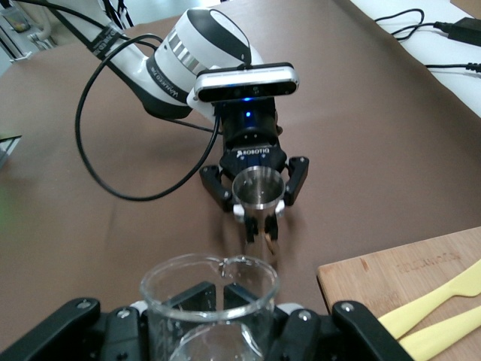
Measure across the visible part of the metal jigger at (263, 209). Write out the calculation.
Real size: about 5.1 cm
Endpoints: (233, 209), (283, 209)
Size in the image = 283 - 233 = 50 px
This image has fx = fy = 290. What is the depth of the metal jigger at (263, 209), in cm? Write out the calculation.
Distance from the camera = focal length * real size / size in the image = 290 * 5.1 / 50 = 29.6 cm
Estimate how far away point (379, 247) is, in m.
0.36
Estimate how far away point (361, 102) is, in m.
0.55
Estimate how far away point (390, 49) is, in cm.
64.9
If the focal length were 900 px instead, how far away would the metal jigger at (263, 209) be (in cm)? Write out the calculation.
Distance from the camera = focal length * real size / size in the image = 900 * 5.1 / 50 = 91.8 cm
